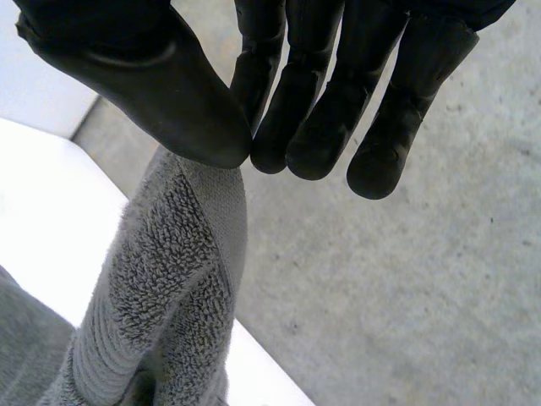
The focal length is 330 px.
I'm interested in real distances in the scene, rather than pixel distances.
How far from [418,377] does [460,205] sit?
298 millimetres

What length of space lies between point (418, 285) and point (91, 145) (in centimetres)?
86.7

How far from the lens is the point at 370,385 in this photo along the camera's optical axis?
0.58m

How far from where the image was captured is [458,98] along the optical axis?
22.90 inches

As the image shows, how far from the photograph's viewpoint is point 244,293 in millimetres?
685

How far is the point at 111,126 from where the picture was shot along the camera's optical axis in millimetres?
889

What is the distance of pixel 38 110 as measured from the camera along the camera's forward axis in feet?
2.64

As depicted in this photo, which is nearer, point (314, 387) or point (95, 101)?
point (314, 387)

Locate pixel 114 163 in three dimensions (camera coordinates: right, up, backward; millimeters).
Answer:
(-399, 95, -866)

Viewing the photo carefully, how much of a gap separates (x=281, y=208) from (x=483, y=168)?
1.194 ft

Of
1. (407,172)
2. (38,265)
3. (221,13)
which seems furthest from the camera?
(221,13)

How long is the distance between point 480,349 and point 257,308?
389 mm

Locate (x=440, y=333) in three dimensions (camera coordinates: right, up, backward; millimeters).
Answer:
(287, -221, -548)

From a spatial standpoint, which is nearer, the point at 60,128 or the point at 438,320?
the point at 438,320

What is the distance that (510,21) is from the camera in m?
0.57

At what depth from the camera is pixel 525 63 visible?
1.797ft

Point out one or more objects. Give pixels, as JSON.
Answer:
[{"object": "twisted grey terry towel", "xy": [170, 288]}]

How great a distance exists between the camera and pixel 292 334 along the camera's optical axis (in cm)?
63.9
